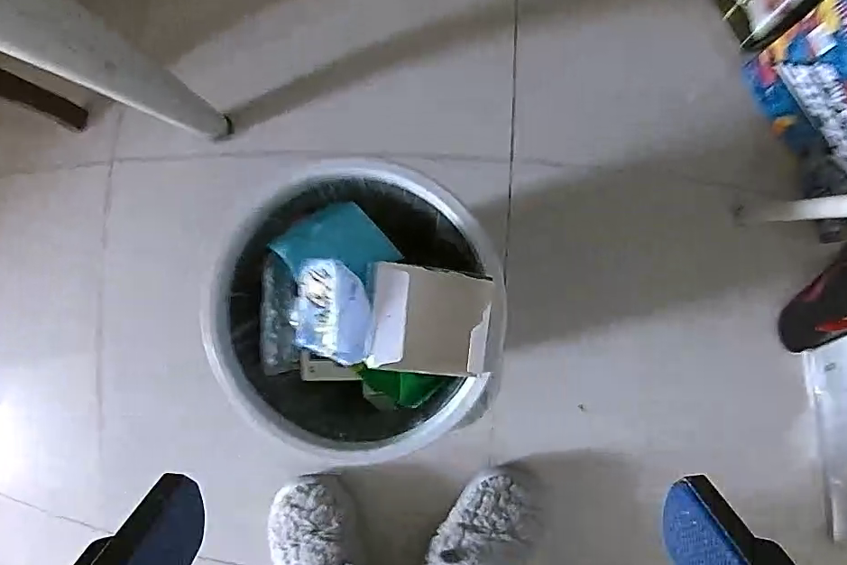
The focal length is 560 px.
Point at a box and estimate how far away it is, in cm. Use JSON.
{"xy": [433, 318], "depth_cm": 39.4}
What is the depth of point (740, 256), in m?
0.671
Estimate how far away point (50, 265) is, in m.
0.745
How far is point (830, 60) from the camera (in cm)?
46.7
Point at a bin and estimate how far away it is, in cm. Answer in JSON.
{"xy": [234, 381], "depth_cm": 45.0}
